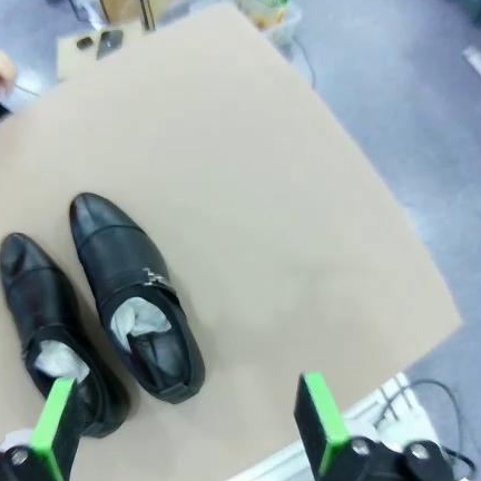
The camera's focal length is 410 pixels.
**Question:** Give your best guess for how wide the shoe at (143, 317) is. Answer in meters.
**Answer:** Roughly 0.078 m.

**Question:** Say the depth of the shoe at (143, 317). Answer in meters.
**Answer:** Looks like 0.416 m.

